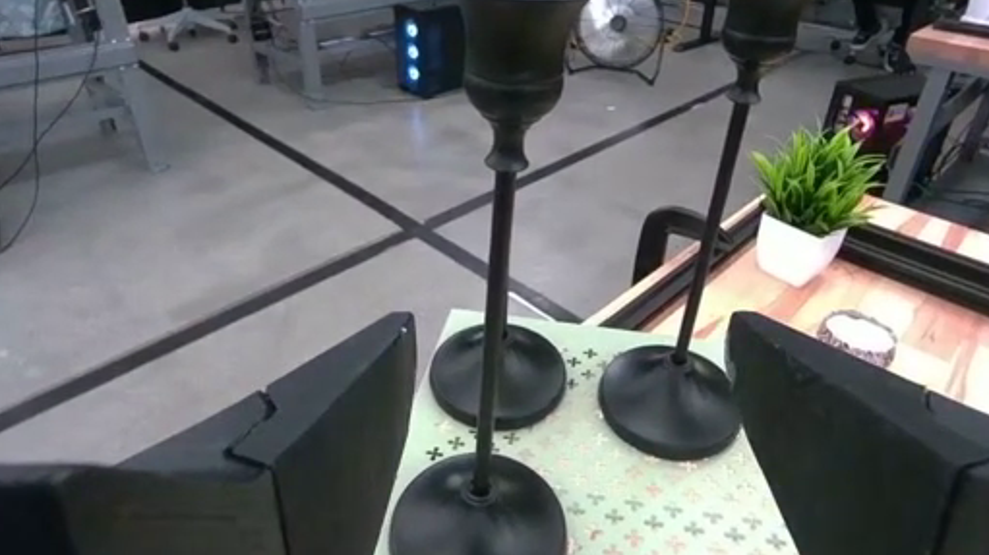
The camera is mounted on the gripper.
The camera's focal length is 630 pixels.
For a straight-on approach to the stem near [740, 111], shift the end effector 3 inches right and 1 inch up.
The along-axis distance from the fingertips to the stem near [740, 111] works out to 5 inches.
